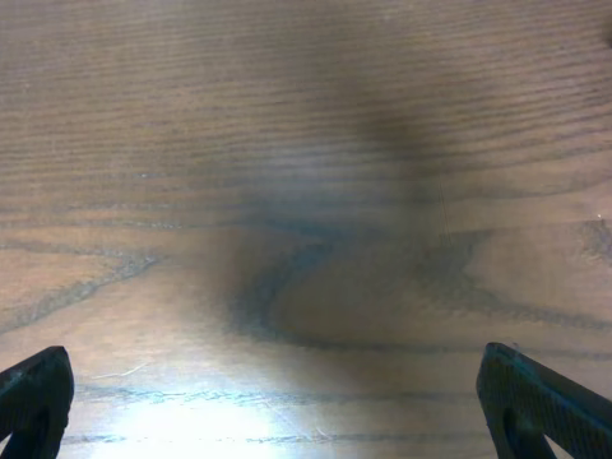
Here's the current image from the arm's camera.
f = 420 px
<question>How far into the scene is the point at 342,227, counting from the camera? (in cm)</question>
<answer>20 centimeters</answer>
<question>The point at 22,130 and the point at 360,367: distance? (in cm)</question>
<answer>21 centimeters</answer>
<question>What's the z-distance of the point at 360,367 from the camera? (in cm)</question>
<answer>19 centimeters</answer>
